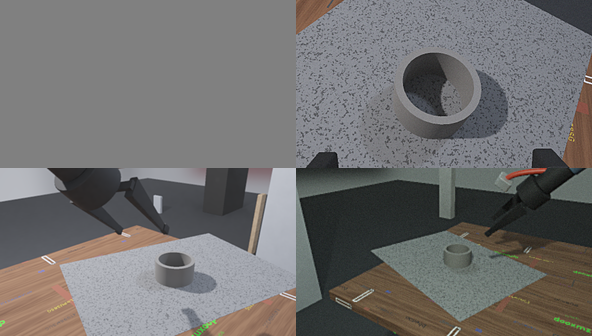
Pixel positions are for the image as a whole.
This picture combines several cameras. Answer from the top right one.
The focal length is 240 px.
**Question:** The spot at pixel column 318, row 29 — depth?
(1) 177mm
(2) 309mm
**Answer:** (2)

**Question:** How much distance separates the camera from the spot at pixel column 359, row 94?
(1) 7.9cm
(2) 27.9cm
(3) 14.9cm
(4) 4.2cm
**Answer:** (2)

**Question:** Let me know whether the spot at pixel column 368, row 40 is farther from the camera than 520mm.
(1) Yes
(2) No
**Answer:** (2)

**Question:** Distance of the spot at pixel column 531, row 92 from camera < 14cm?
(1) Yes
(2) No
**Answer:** (2)

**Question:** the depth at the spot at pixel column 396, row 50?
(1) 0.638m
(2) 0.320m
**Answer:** (2)

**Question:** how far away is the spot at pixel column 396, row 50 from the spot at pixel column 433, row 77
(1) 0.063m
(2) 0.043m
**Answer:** (1)

